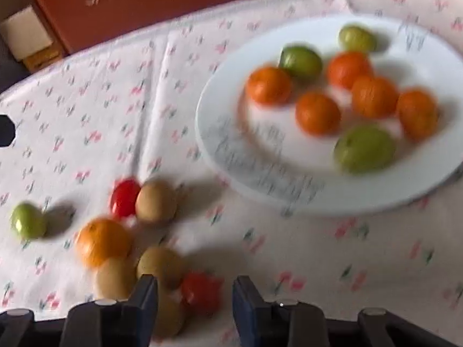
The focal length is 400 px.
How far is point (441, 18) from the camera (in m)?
0.294
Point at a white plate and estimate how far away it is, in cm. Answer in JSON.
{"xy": [448, 80], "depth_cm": 23.5}
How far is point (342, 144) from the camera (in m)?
0.217
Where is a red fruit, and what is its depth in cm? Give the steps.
Position in the image: (199, 291)
Edges: (199, 314), (202, 273)
Size in pixels = sqrt((202 - 199)**2 + (314 - 273)**2) = 41 px
True size ~ 2.2 cm
Depth = focal length * true size / size in pixels = 400 * 2.2 / 41 = 21.5 cm
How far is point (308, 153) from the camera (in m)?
0.247
